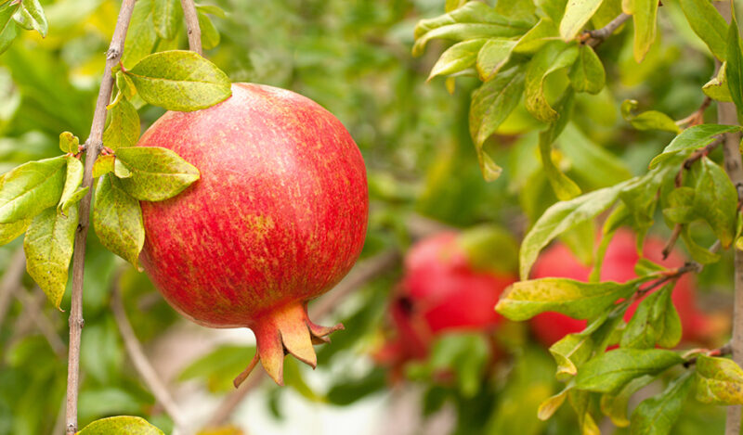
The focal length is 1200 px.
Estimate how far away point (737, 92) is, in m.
0.41
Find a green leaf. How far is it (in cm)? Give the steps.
Pixel: (562, 297)
Edge pixels: (495, 306), (647, 278)
Apparent size = sqrt((647 - 495)^2 + (306 - 278)^2) = 155 px
Actual size ≈ 6.0 cm
Depth = focal length * actual size / apparent size = 1200 * 6.0 / 155 = 46.5 cm
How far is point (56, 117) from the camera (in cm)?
72.3
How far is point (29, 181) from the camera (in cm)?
39.3
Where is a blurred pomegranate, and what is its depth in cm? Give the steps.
Pixel: (620, 273)
Edge pixels: (533, 276), (719, 319)
Apparent size = sqrt((719 - 533)^2 + (319 - 276)^2) = 191 px
Actual size ≈ 12.4 cm
Depth = focal length * actual size / apparent size = 1200 * 12.4 / 191 = 77.9 cm
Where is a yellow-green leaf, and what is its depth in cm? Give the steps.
Pixel: (50, 250)
Edge pixels: (53, 207), (54, 305)
Apparent size = sqrt((54 - 53)^2 + (305 - 207)^2) = 98 px
Actual size ≈ 3.2 cm
Depth = focal length * actual size / apparent size = 1200 * 3.2 / 98 = 39.2 cm
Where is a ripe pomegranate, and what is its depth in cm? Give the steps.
Pixel: (258, 217)
Edge pixels: (236, 384), (264, 86)
Apparent size = sqrt((264 - 236)^2 + (384 - 86)^2) = 299 px
Actual size ≈ 10.2 cm
Depth = focal length * actual size / apparent size = 1200 * 10.2 / 299 = 40.9 cm
